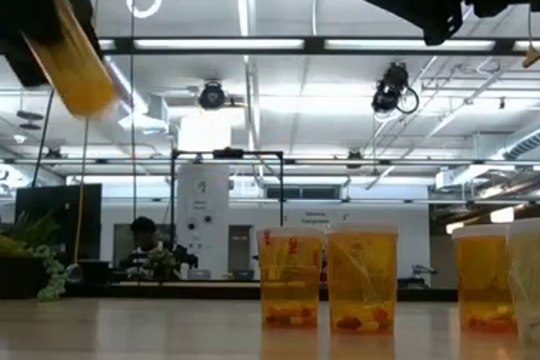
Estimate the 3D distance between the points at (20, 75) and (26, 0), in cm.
11.4
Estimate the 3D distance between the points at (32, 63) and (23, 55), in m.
0.005
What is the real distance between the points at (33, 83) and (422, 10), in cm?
29.5
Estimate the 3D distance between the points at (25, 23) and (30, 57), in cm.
3.5
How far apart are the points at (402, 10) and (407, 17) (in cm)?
1.2
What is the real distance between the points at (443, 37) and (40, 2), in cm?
33.6
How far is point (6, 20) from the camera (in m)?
0.24
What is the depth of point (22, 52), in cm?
22.6
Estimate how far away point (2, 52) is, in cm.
26.2
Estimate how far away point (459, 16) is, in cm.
39.7
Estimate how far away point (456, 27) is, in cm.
39.7
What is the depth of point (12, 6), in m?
0.19
